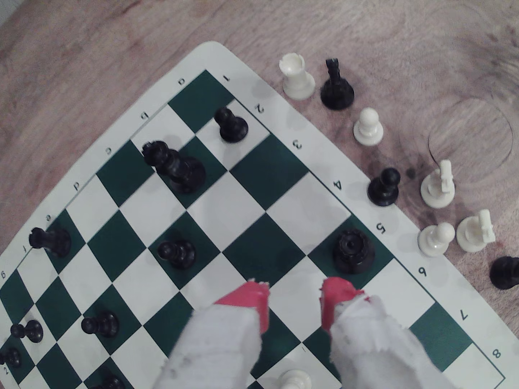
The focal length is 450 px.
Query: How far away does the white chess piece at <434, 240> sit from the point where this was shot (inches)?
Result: 9.5
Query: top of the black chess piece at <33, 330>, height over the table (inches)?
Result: 1.1
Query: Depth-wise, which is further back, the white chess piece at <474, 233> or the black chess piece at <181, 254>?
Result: black chess piece
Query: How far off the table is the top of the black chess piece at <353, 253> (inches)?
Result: 0.9
